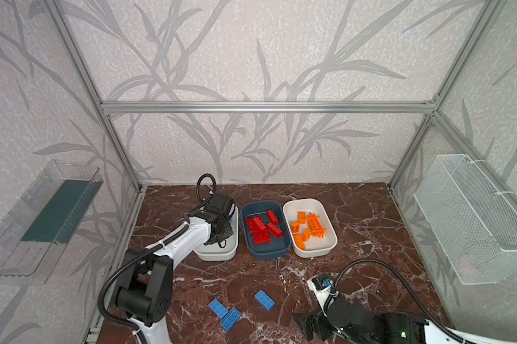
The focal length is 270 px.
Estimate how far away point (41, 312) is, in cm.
72.4
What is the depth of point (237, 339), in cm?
81.6
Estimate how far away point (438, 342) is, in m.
0.487
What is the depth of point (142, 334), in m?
0.547
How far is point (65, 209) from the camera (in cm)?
66.3
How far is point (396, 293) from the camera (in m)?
0.910
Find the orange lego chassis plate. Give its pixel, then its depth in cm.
(314, 226), 103.4 cm
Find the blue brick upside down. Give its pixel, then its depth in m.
(229, 320), 0.828 m
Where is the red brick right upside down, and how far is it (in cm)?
(259, 238), 102.0 cm
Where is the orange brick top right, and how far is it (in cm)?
(301, 216), 109.7 cm
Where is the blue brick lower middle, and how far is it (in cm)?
(221, 311), 85.4 cm
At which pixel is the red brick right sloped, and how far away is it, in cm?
(254, 229), 105.0 cm
